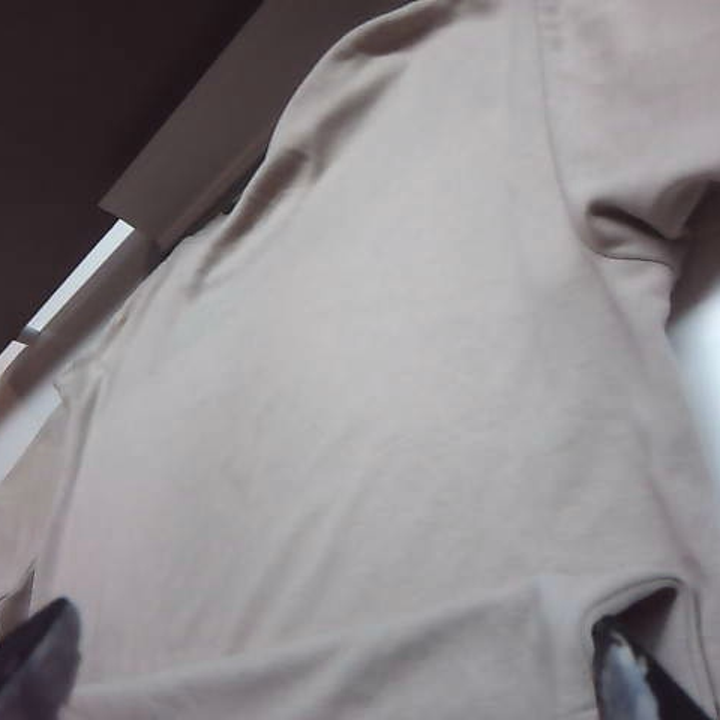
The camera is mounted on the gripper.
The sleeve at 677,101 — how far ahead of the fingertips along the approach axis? 18.2 centimeters
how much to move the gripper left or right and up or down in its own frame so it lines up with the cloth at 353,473 1.3 centimeters left, 10.7 centimeters down
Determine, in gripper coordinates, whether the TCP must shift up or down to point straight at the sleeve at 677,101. up
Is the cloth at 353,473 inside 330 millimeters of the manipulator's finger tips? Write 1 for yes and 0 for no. 1
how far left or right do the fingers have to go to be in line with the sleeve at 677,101 9.9 centimeters right
